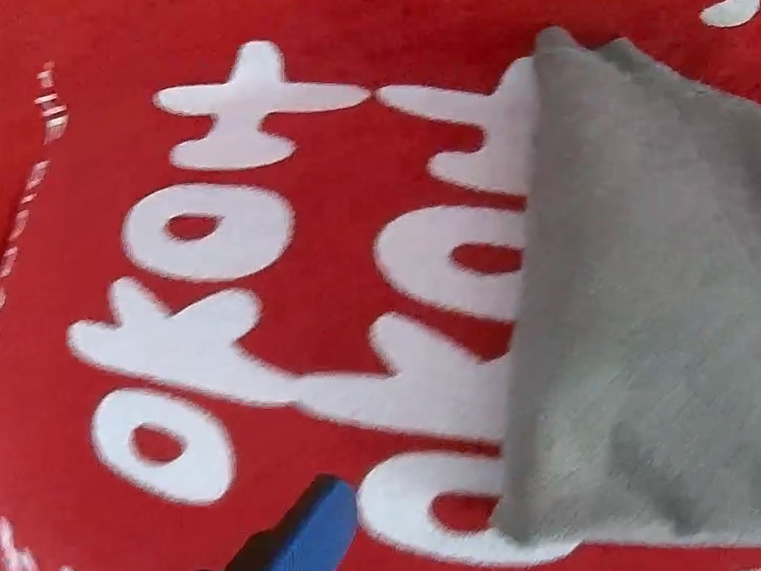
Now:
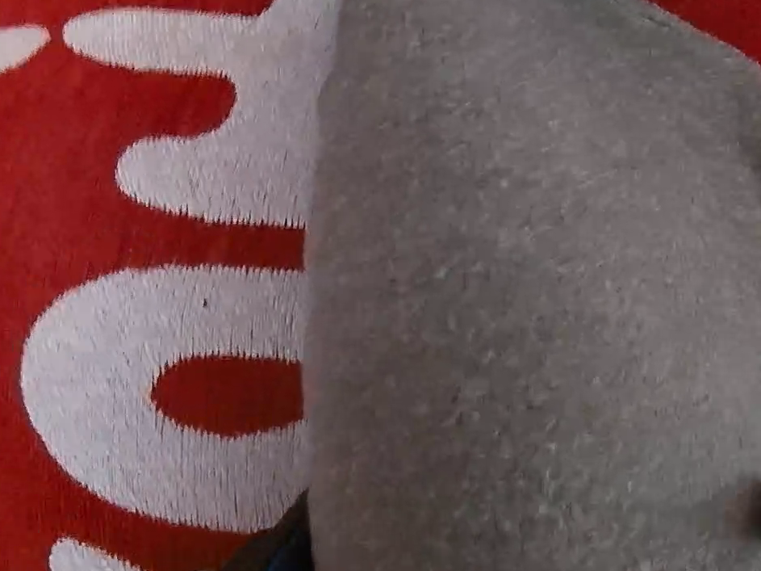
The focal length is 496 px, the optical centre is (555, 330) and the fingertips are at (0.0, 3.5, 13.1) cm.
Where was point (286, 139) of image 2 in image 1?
[516, 155]
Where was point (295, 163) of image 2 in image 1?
[521, 166]
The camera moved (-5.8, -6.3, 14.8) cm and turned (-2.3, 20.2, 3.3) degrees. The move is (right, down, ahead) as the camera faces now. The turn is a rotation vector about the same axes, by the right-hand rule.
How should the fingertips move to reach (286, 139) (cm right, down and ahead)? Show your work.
Match in image 1: (516, 155)
Lens distortion: too large to triangulate
Estimated depth ≈ 11.2 cm
Right of the camera ≈ -7.2 cm
Down from the camera ≈ -5.2 cm
Offset = (right, down, depth) - fingertips = (-7.2, -5.2, 11.2) - (0.0, 3.5, 13.1) = (-7.2, -8.7, -1.9) cm
Is that point where the fingertips would close? no
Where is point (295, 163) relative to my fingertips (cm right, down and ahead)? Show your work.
Match in image 1: (521, 166)
Lens distortion: too large to triangulate
Estimated depth ≈ 11.3 cm
Right of the camera ≈ -6.9 cm
Down from the camera ≈ -4.4 cm
Offset = (right, down, depth) - fingertips = (-6.9, -4.4, 11.3) - (0.0, 3.5, 13.1) = (-6.9, -7.9, -1.8) cm
Is that point where the fingertips would close? no
